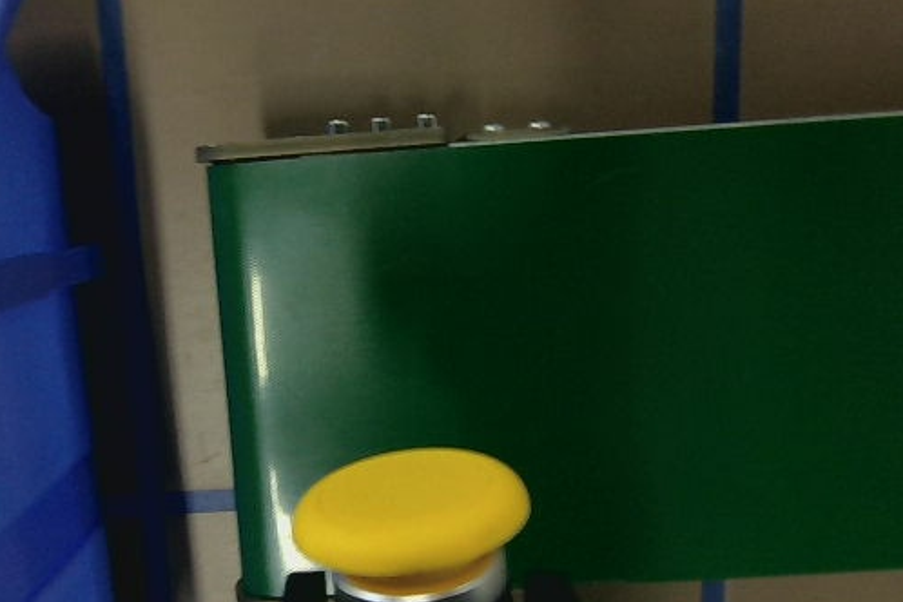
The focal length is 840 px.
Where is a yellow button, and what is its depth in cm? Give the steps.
Location: (417, 510)
Edges: (295, 523), (527, 501)
Size in the image = √((527 − 295)² + (523 − 501)²) = 233 px
Real size ≈ 4.1 cm
Distance = focal length × real size ÷ size in the image = 840 × 4.1 ÷ 233 = 14.8 cm
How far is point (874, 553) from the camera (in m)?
0.281
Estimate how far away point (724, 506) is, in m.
0.281
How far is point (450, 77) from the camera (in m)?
0.328
